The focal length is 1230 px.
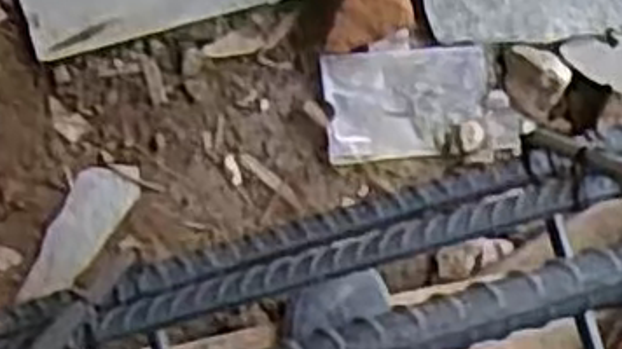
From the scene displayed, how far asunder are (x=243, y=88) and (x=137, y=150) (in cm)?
13.3

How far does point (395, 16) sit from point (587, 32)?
206 mm

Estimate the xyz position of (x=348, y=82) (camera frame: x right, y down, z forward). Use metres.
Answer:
(0.040, -0.098, 1.314)

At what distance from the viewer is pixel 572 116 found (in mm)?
1299

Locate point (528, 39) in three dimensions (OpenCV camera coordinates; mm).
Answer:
(231, -144, 1287)

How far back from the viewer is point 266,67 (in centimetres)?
132.8

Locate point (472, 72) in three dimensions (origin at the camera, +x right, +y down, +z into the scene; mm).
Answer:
(175, -110, 1317)

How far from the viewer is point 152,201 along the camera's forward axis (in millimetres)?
1345

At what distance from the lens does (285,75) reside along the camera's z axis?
4.364 feet

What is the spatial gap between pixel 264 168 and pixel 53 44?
0.26m

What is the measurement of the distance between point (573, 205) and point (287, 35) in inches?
38.64

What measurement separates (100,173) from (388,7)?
1.184 ft

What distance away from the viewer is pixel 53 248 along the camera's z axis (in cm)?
135.2

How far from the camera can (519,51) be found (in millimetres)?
1292

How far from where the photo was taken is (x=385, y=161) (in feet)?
4.34

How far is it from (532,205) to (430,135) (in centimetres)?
96.8

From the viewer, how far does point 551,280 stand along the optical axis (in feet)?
0.88

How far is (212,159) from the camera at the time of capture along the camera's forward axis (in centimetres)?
134.3
